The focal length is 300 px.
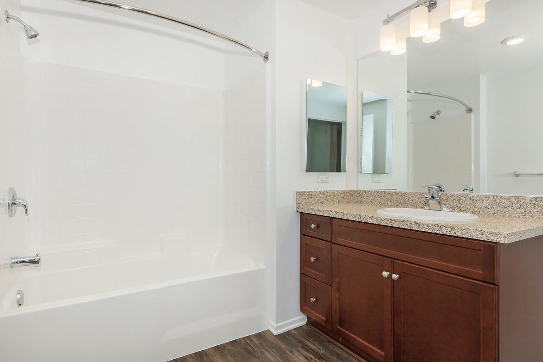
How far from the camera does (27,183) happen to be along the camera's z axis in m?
2.14

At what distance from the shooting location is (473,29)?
1778 mm

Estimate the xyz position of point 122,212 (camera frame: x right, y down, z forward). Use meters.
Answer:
(-1.24, 0.26, 2.52)

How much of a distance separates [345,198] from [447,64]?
1.18m

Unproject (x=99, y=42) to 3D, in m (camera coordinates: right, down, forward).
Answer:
(-1.39, -1.12, 2.44)

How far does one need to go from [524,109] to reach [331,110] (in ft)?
3.93

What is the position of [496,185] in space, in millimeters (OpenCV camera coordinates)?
(1248, 26, 1675)

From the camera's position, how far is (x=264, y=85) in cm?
227

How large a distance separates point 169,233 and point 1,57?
1.66m

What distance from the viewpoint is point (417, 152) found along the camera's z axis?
6.81ft

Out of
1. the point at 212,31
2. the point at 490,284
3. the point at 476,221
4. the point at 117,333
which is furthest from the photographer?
the point at 212,31

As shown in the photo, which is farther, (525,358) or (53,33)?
(53,33)

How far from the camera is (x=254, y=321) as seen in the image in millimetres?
2188

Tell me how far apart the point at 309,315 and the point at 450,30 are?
210cm

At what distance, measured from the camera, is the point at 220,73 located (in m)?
3.00

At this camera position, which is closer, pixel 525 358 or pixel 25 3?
pixel 525 358

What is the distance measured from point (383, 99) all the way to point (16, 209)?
2662 mm

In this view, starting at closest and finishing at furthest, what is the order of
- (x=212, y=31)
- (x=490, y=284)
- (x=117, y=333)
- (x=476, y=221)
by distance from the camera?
1. (x=490, y=284)
2. (x=476, y=221)
3. (x=117, y=333)
4. (x=212, y=31)

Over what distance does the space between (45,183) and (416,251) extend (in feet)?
8.27

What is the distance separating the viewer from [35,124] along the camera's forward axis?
2.19 meters

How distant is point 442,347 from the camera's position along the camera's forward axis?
1354 mm

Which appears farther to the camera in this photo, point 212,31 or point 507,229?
point 212,31

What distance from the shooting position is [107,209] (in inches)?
96.9
